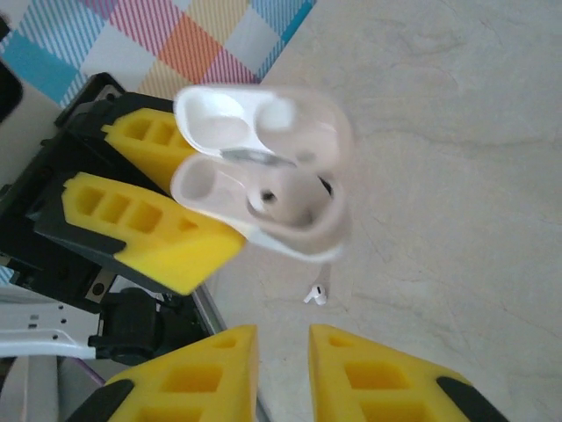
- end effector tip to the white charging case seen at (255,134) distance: 5.8 centimetres
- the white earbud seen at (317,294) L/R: right
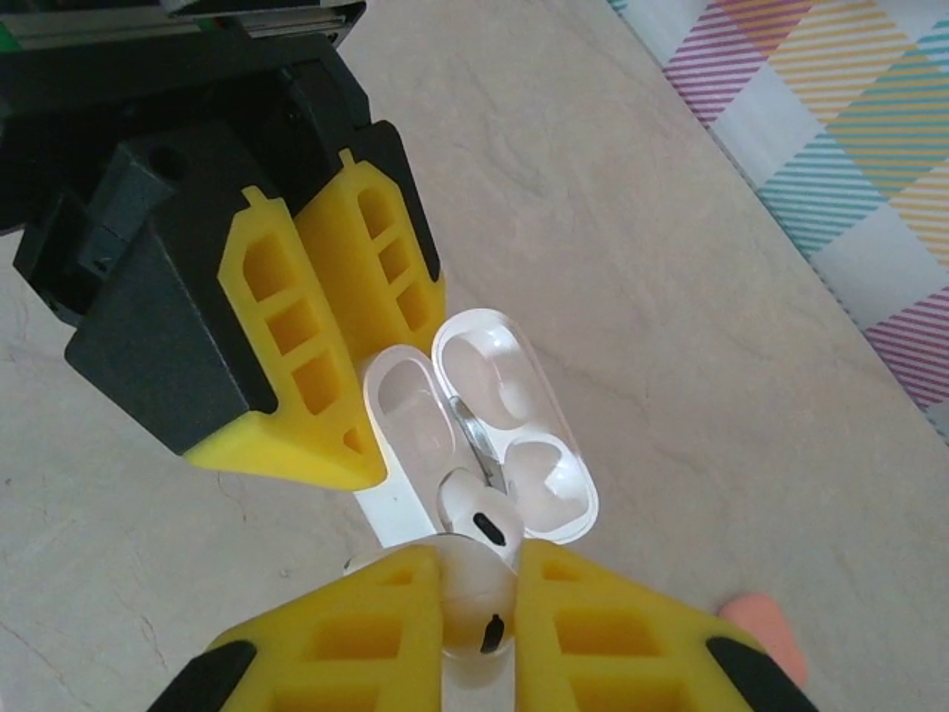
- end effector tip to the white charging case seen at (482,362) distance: 5.2 centimetres
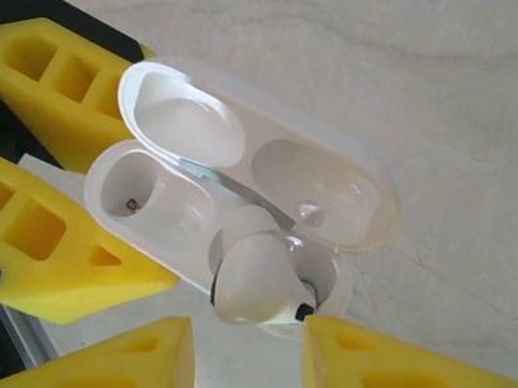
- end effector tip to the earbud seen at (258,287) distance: 1.0 centimetres
